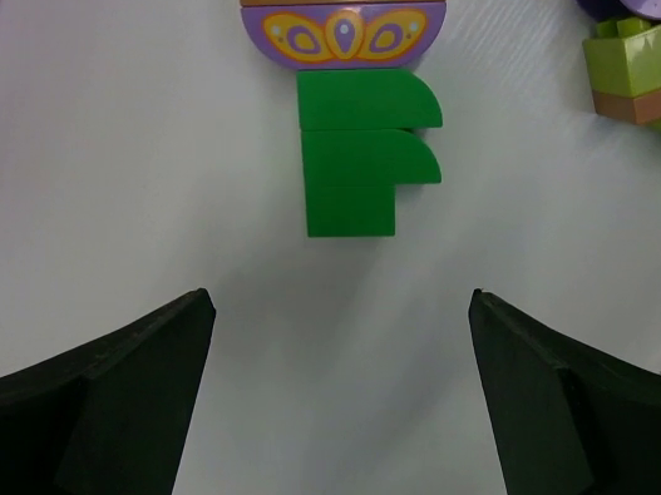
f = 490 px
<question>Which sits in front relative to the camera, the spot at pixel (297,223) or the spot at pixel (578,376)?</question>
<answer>The spot at pixel (578,376).</answer>
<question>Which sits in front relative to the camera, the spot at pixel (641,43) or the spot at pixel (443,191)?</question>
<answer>The spot at pixel (641,43).</answer>
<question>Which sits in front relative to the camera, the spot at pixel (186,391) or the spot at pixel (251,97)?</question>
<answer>The spot at pixel (186,391).</answer>
